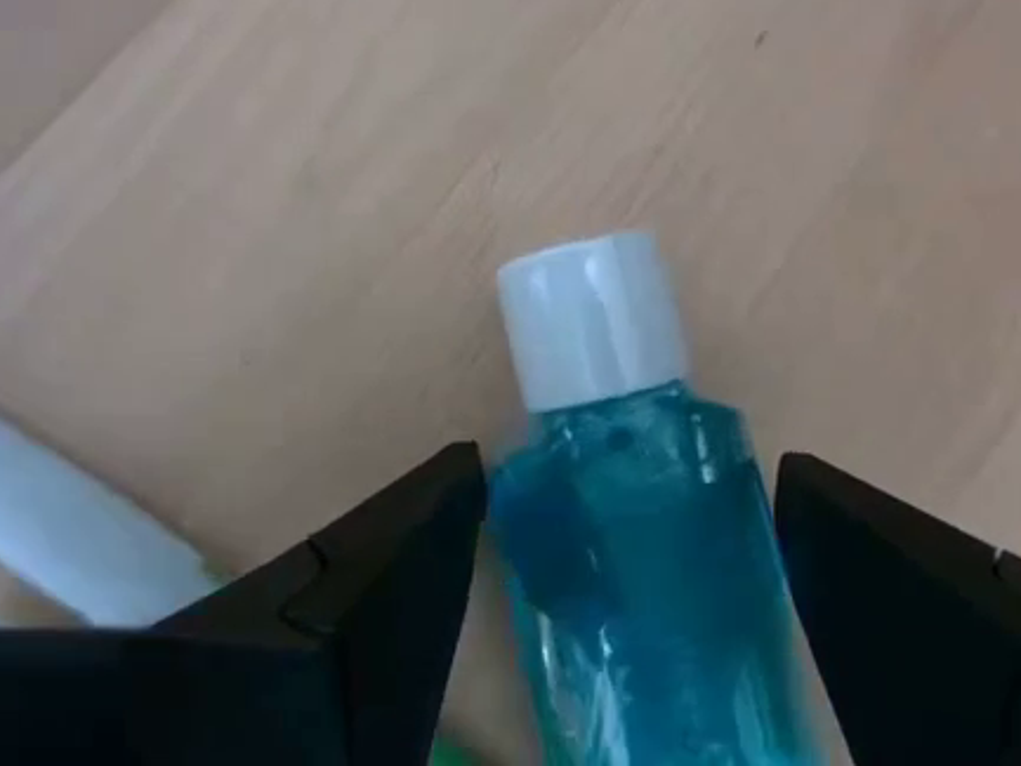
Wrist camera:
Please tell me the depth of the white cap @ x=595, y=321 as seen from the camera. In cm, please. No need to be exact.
9 cm
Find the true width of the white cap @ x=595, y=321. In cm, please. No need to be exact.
2 cm
